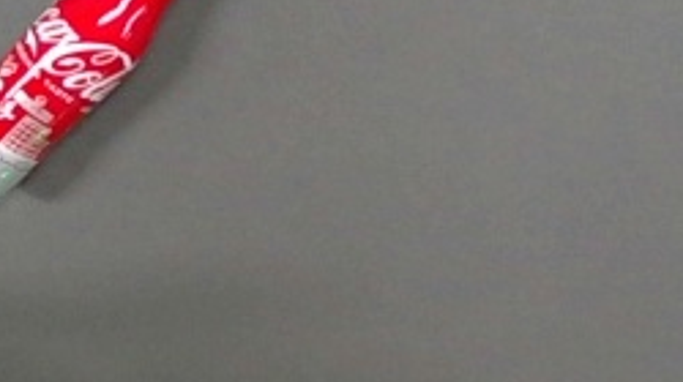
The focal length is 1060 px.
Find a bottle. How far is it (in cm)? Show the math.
Position in the image: (91, 36)
Endpoints: (36, 20), (110, 93)
Size in pixels = √((110 - 36)² + (93 - 20)²) = 104 px
Actual size ≈ 5.2 cm
Depth = focal length × actual size / size in pixels = 1060 × 5.2 / 104 = 53.0 cm
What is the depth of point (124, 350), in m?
0.621
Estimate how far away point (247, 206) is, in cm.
60.7
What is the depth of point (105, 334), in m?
0.619
